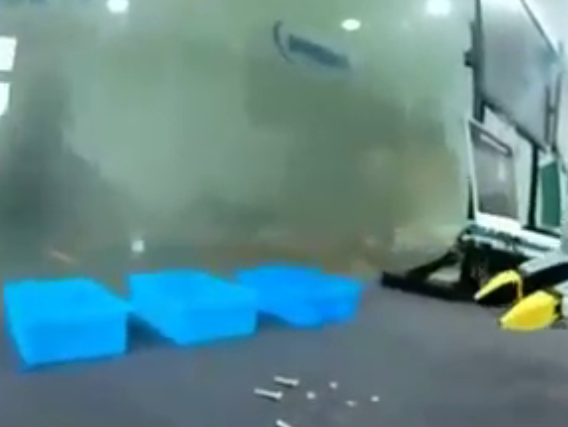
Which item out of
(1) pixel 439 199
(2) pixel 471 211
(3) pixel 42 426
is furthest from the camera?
(1) pixel 439 199

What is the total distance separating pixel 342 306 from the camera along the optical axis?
0.58 m

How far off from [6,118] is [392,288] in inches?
32.96

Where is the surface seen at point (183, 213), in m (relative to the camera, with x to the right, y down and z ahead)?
(-0.181, -0.003, 0.755)

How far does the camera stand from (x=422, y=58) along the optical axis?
122.8 centimetres

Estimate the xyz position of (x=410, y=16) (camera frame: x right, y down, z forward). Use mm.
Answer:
(402, -632, 1190)

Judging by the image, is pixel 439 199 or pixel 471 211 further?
pixel 439 199

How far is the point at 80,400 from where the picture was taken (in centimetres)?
30.6

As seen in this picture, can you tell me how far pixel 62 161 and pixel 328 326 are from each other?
490 mm

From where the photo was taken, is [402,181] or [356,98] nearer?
[356,98]

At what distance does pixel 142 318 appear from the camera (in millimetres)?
522

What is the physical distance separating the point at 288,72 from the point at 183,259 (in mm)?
468

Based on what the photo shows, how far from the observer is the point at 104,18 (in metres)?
0.65

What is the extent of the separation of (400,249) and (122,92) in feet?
2.75

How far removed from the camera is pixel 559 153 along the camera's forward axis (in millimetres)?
1111

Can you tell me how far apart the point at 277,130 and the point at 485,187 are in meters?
0.50

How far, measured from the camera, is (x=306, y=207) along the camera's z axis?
3.090ft

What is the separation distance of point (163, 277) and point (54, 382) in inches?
10.35

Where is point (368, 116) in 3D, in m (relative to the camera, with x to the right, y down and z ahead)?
(0.220, -0.258, 1.068)

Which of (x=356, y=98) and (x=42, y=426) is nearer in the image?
(x=42, y=426)

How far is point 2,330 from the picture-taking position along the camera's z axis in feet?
1.49

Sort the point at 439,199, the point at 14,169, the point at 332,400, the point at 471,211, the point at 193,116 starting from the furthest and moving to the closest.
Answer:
1. the point at 439,199
2. the point at 471,211
3. the point at 193,116
4. the point at 14,169
5. the point at 332,400

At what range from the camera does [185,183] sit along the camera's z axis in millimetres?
756
